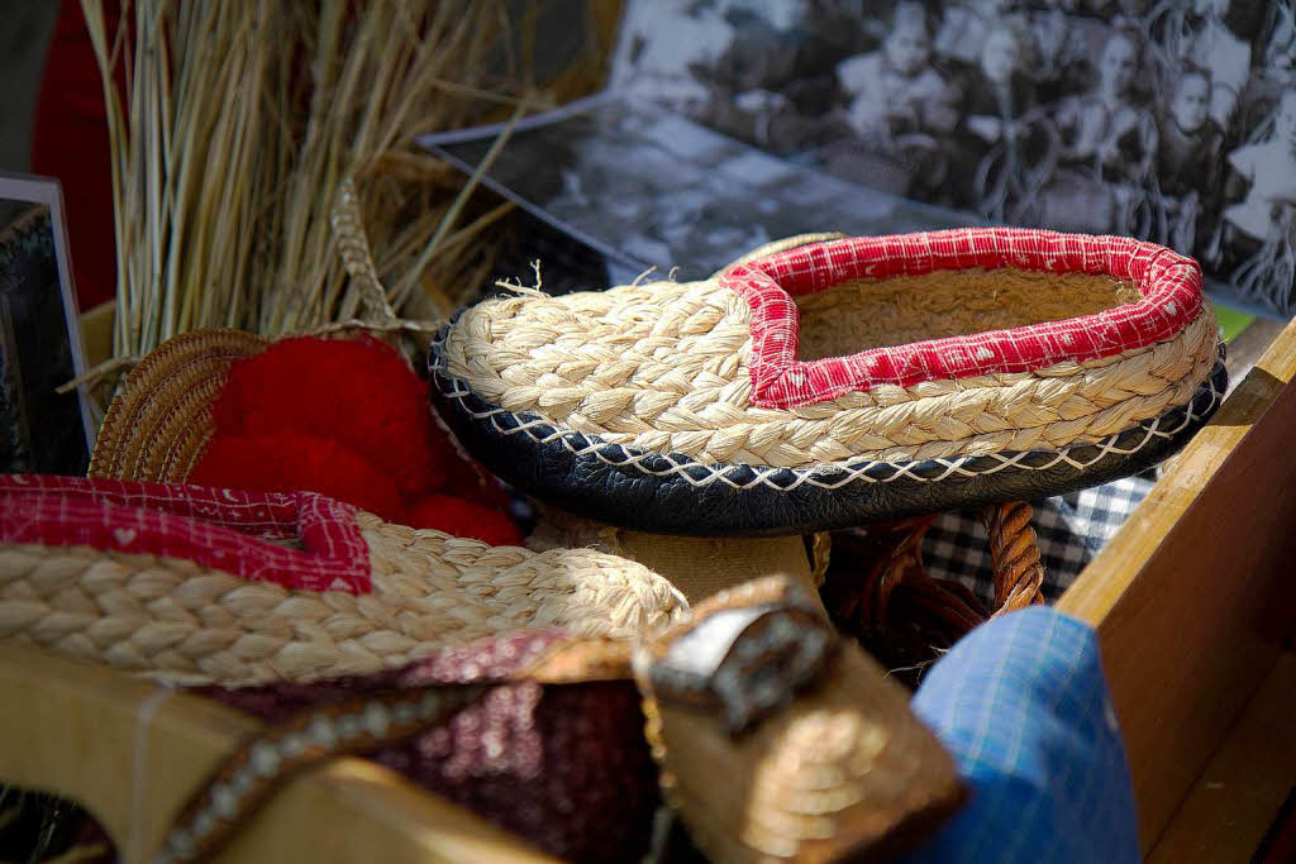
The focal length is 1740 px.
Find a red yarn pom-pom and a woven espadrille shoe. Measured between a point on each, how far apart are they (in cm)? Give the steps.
Red yarn pom-pom: at (338, 404), depth ≈ 56.6 cm
Woven espadrille shoe: at (839, 383), depth ≈ 52.5 cm
Difference across the image ≈ 15.9 cm
Depth difference = 56.6 − 52.5 = 4.1 cm
Total distance = √(difference across the image² + depth difference²) = √(15.9² + 4.1²) = 16.4 cm
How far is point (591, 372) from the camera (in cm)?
54.6
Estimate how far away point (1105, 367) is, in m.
0.53
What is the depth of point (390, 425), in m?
0.57
